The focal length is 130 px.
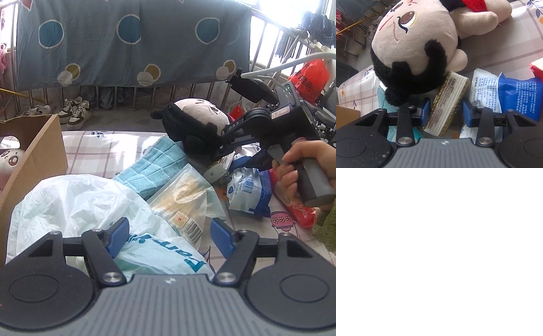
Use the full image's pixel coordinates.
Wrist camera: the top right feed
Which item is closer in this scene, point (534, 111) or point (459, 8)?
point (534, 111)

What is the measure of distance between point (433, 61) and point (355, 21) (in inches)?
62.08

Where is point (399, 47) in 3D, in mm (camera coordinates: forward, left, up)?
(120, 38, 33)

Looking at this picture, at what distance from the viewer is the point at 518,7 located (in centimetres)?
16.4

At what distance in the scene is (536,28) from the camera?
0.145 m

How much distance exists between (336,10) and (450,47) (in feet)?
5.750

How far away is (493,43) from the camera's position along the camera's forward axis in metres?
0.175

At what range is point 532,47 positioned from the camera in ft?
0.475

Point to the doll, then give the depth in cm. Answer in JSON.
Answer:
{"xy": [413, 38], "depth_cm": 11.5}

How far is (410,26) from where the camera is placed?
115 mm

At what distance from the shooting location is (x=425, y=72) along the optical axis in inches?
5.09

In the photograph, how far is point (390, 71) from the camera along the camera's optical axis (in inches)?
5.12

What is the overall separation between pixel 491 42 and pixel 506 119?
5.07 inches

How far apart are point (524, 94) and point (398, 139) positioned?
112 millimetres

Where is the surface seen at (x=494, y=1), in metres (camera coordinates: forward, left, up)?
(0.138, -0.069, 0.103)

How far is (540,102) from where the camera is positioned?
0.105 meters

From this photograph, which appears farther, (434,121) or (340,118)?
(340,118)

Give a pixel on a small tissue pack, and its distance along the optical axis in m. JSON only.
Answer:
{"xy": [447, 103], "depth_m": 0.120}

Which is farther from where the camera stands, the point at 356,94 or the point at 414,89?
the point at 356,94
